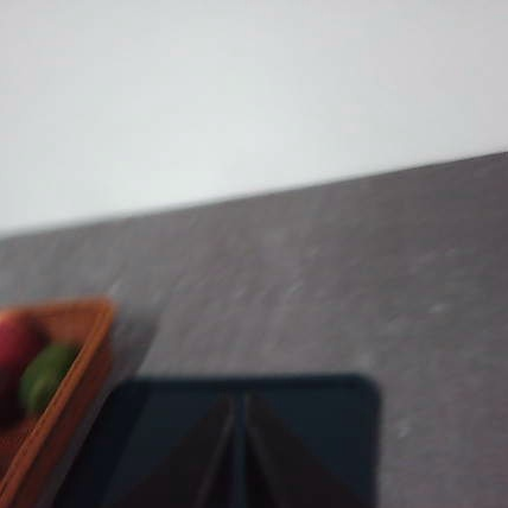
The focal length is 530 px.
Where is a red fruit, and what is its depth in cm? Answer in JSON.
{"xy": [2, 341], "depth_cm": 57.0}
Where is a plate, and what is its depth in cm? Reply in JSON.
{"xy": [323, 416], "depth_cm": 44.5}
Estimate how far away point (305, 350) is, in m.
0.514
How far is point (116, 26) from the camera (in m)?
0.706
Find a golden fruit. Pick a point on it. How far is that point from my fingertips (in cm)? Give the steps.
Where the fingertips would meet: pixel (240, 411), depth ≈ 12.3 cm
Golden fruit: pixel (51, 376), depth ≈ 51.8 cm
Forward = object depth - fingertip depth = 51.8 - 12.3 = 39.5 cm
Right of the fingertips ≈ -17.9 cm
Down from the fingertips ≈ 6.1 cm
Total distance = √(forward² + right² + down²) = √(39.5² + (-17.9)² + 6.1²) = 43.8 cm
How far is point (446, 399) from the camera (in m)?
0.424
